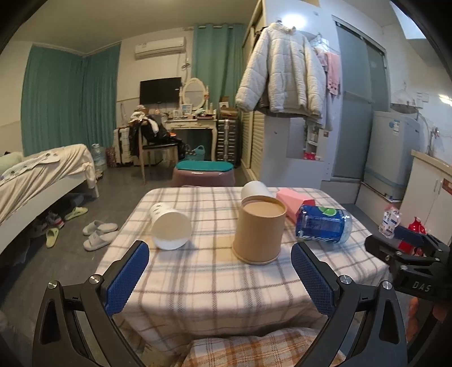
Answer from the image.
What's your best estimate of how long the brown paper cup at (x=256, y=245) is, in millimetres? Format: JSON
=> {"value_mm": 115}
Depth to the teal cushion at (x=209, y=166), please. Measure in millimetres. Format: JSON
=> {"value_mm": 927}
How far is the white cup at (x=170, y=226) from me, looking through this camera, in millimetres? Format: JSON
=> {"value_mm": 275}
